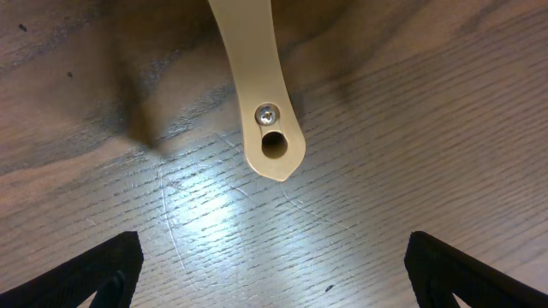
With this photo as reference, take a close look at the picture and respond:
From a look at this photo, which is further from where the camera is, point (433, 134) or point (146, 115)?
point (433, 134)

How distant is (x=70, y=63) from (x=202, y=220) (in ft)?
0.282

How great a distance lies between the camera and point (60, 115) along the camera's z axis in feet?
0.360

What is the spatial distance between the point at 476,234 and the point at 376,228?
0.225 ft

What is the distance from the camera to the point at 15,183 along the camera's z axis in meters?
0.118

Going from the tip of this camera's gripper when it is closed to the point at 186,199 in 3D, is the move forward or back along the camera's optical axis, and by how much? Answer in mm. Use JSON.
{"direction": "forward", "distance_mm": 38}

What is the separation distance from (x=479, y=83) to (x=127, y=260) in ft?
0.534

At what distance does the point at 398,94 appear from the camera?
0.411ft

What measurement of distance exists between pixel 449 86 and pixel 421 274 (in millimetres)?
87

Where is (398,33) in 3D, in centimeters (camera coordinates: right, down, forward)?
(5.3, -4.9, 11.4)

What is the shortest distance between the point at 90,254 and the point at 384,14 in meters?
0.131

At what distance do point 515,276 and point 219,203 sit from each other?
21.0 cm

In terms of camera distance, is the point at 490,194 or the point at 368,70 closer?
the point at 368,70

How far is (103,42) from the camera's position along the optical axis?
10.2 centimetres

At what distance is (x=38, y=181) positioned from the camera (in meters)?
0.119

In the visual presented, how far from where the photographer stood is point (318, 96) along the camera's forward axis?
121 mm

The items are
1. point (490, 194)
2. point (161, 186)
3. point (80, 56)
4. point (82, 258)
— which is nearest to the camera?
point (82, 258)

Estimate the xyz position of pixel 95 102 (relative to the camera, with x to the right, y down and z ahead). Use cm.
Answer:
(-7.0, -2.0, 11.0)

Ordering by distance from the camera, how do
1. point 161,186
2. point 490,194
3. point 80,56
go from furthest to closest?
point 490,194, point 161,186, point 80,56

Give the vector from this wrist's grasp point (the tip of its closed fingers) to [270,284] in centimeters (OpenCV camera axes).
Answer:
(-0.1, 4.2, 6.7)

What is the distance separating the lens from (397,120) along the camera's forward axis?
0.130 meters

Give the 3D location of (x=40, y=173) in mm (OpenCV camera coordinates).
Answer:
(-99, 9, 118)

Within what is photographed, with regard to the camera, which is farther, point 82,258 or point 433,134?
point 433,134

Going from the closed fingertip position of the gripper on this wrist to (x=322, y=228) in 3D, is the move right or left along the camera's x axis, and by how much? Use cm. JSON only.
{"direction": "right", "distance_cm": 2.8}

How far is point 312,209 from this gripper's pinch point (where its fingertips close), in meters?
0.054

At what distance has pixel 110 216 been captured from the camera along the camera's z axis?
0.131 m

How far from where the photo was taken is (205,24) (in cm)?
10.4
